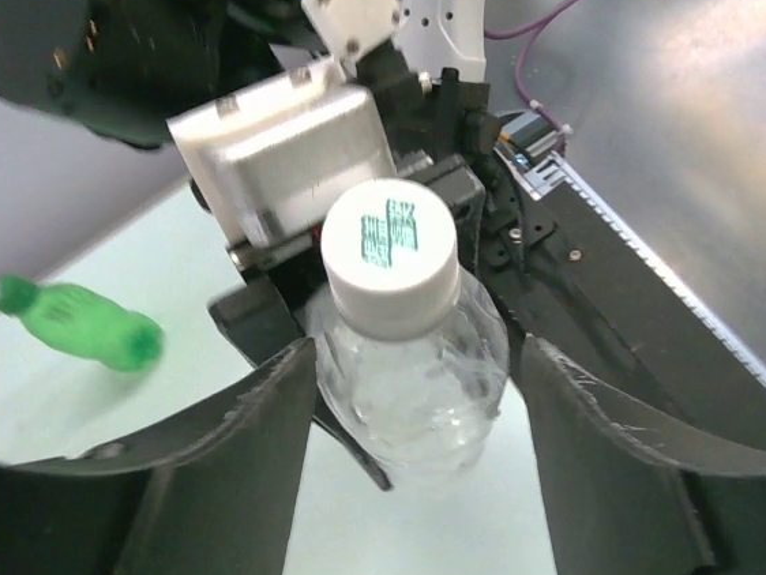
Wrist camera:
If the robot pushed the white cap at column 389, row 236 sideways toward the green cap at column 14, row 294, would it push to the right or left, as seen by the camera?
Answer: left
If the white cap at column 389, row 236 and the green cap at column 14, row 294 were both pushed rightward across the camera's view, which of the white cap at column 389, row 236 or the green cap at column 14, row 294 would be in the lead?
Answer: the white cap
